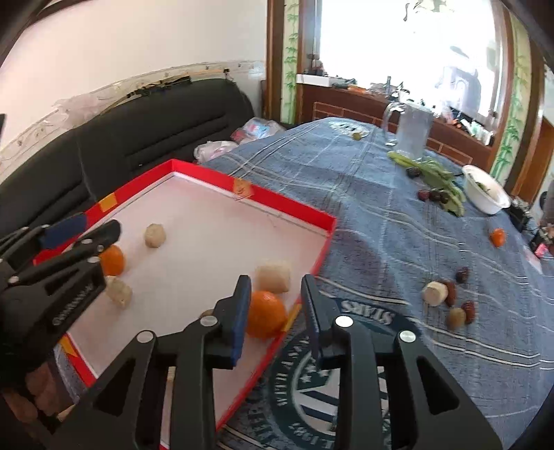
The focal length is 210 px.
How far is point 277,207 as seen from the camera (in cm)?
24.0

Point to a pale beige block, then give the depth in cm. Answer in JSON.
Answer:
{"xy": [275, 277], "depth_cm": 16.8}

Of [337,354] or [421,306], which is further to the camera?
[421,306]

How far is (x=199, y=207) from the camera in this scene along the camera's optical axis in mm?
242

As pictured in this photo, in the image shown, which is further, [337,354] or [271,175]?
[271,175]

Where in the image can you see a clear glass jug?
(411, 127)

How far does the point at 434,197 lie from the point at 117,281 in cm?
44.4

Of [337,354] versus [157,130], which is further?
[157,130]

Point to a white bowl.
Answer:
(485,190)

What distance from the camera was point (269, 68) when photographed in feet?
3.628

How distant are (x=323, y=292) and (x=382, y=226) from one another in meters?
0.126

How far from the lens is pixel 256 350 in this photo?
0.130m

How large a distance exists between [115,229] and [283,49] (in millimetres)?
1534

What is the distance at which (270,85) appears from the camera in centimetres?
120.0

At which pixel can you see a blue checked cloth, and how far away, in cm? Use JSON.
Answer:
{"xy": [398, 215], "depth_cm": 25.8}

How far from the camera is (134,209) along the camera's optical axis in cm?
22.8

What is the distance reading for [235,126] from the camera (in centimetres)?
105.8

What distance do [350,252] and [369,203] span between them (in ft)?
0.345

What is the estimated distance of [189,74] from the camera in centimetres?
91.7

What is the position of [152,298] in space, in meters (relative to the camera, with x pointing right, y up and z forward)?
(-0.102, -0.058, 0.149)

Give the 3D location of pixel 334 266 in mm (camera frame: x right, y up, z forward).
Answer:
(58, -37, 199)
